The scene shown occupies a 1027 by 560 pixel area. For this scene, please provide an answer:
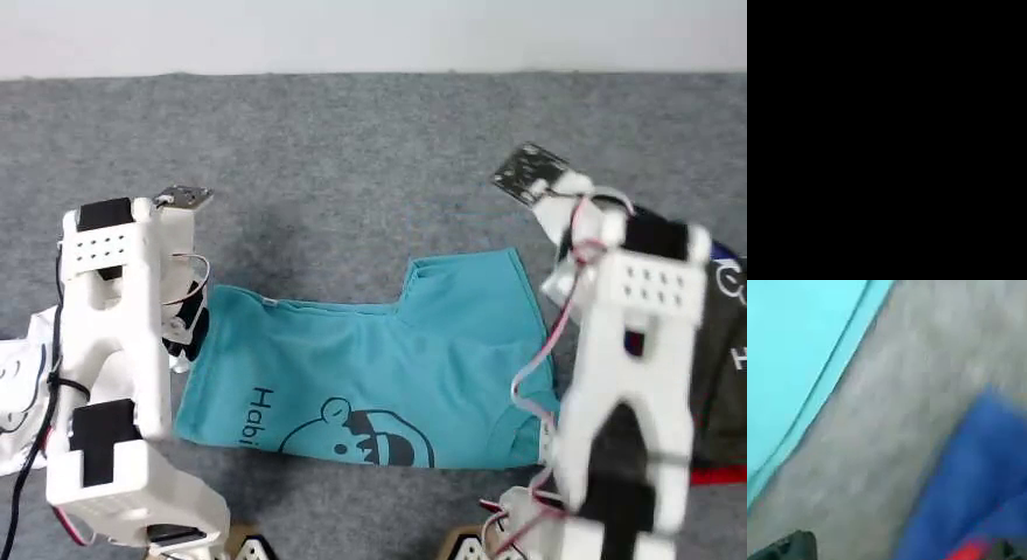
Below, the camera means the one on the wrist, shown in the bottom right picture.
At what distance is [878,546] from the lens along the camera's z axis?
0.24 meters

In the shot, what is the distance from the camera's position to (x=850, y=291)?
8.56 inches

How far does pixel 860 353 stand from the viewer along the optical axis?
0.733ft

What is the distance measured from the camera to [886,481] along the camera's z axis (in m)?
0.24

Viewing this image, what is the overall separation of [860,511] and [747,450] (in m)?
0.05

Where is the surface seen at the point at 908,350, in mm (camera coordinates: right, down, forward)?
(8, -27, 229)

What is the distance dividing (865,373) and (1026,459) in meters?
0.07

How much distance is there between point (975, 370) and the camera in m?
0.24

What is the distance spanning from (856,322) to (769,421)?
0.05m

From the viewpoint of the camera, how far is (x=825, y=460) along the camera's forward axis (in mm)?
228

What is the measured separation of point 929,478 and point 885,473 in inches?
0.77

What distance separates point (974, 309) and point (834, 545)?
110mm

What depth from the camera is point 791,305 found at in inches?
8.36

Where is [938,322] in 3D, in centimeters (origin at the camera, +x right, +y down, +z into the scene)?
(2.0, -3.8, 23.0)

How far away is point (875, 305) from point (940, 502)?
3.18 inches

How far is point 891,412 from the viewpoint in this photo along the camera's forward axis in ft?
0.76

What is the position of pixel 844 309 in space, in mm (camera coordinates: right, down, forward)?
(-16, -41, 218)

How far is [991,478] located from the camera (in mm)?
235
